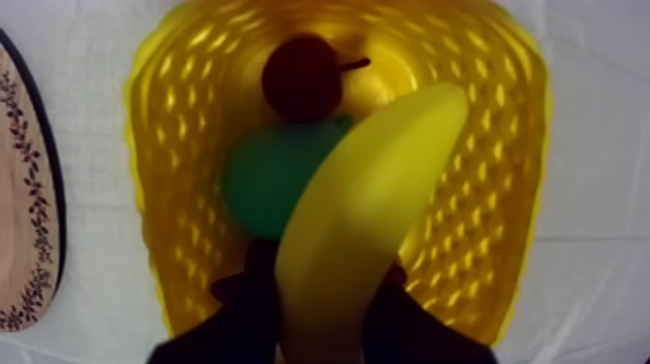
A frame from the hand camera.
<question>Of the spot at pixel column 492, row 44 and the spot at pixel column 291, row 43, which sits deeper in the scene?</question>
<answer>the spot at pixel column 291, row 43</answer>
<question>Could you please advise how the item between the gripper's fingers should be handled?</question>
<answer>Grip gently, lower slowly, then release.</answer>
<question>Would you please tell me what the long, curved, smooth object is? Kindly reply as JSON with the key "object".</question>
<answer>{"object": "banana"}</answer>
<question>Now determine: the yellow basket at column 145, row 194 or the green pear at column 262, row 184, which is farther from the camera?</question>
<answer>the green pear</answer>
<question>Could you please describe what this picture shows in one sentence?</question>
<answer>A gripper holds a banana over a yellow basket containing a green fruit-like object and a dark red round one with a stem, with part of a patterned wooden-looking item on the white surface to the left.</answer>
